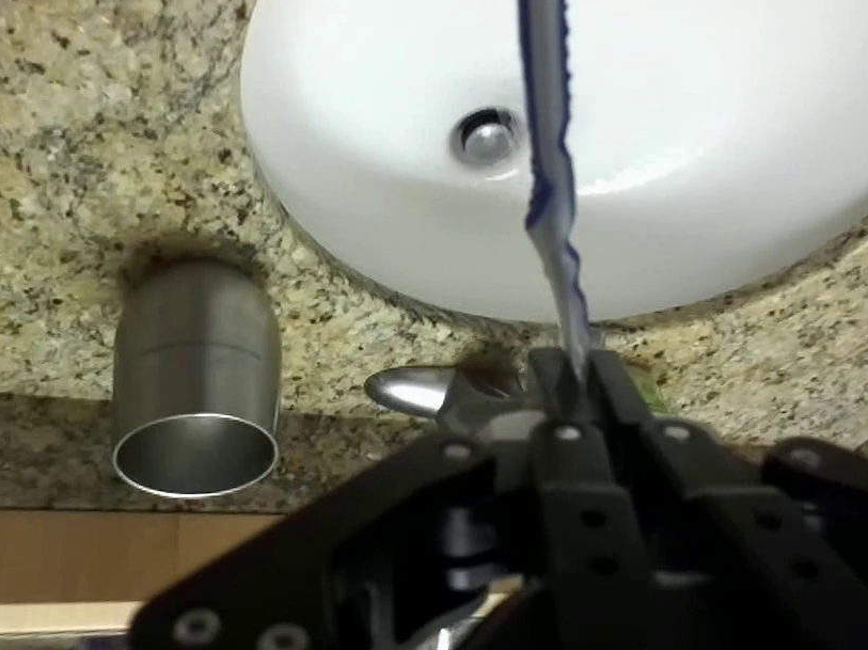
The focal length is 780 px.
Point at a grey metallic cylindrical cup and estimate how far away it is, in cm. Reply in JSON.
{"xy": [198, 336], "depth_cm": 39.2}
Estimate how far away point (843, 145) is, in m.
0.467
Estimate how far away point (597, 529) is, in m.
0.096
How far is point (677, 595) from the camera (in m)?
0.093
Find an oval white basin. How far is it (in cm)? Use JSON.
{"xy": [780, 43], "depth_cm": 40.8}
